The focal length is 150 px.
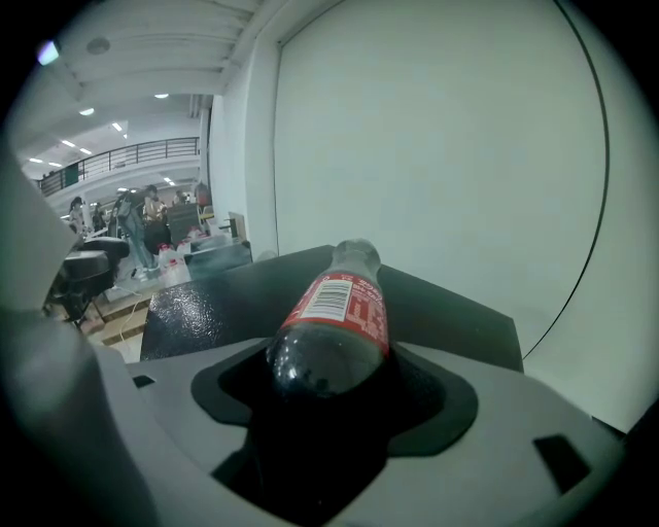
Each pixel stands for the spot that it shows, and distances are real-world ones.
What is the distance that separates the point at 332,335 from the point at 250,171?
130.8 cm

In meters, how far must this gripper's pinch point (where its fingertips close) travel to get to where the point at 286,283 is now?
0.112

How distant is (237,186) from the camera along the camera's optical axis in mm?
1140

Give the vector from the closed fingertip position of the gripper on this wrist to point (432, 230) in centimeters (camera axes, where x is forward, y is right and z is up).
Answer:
(37.2, 36.1, 17.7)

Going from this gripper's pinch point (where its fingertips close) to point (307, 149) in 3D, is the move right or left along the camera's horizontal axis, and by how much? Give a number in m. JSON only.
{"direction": "left", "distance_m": 0.129}

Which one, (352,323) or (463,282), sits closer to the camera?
(352,323)

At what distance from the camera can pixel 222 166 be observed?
1409 mm

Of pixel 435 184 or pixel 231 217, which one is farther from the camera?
pixel 231 217

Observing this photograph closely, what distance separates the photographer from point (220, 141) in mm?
1358

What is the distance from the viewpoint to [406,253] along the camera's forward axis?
577 mm

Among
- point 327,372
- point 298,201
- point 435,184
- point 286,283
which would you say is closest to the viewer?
point 327,372

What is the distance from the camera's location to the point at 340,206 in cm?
74.0

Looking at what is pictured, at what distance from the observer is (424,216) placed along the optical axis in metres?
0.485

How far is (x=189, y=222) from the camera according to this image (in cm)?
179.1

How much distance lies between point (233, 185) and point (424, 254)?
1.600 metres

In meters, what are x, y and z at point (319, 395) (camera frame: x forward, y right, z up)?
(0.064, -0.006, -0.065)

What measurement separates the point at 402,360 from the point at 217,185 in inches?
106.43

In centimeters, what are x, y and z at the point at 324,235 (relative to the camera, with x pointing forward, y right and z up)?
(88.2, -3.6, 17.4)

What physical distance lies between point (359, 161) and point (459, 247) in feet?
1.689

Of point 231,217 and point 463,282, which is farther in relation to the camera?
point 231,217

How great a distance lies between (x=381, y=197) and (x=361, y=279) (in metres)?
0.573

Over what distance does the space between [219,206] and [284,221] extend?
1.623 meters

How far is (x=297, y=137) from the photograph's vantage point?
2.599 ft

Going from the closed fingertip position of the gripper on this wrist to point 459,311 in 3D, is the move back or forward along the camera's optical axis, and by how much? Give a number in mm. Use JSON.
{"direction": "forward", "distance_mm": 58}

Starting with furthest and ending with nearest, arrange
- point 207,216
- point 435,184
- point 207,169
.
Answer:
1. point 207,169
2. point 207,216
3. point 435,184

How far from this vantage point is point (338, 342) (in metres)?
0.073

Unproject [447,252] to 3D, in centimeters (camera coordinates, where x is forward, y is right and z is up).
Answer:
(46.4, 40.1, 4.5)
